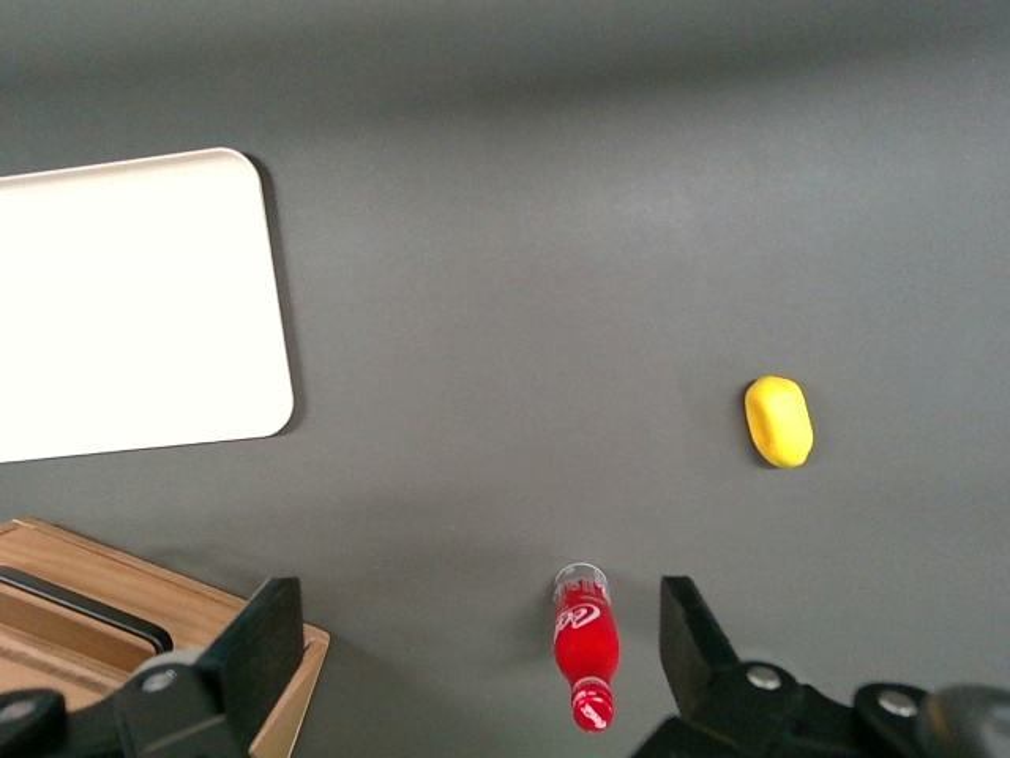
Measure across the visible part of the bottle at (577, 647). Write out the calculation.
True size ~ 5.0 cm
Opposite edges: (554, 647), (619, 647)
Apparent size = 619 - 554 = 65 px
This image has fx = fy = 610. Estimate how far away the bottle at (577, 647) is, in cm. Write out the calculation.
Depth = focal length * true size / apparent size = 610 * 5.0 / 65 = 46.9 cm
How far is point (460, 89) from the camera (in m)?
0.544
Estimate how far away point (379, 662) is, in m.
0.609
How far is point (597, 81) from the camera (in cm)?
53.8
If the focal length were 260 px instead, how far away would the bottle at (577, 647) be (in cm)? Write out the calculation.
Depth = focal length * true size / apparent size = 260 * 5.0 / 65 = 20.0 cm
